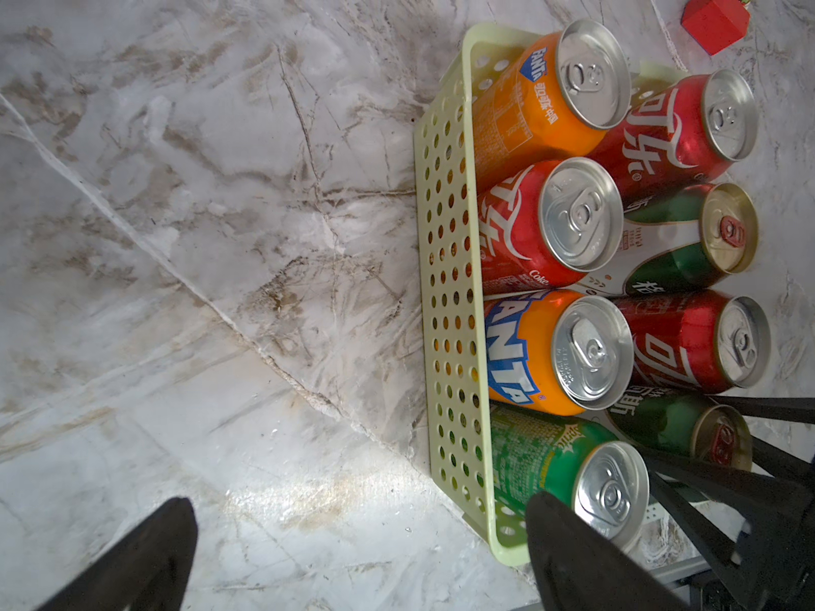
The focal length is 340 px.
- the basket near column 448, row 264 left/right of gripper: Right.
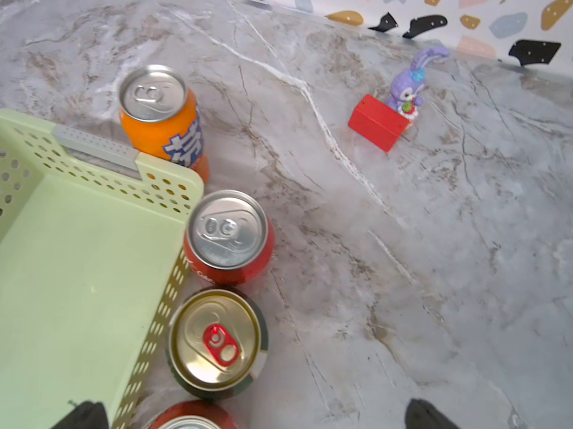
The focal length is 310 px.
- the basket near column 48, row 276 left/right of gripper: Left.
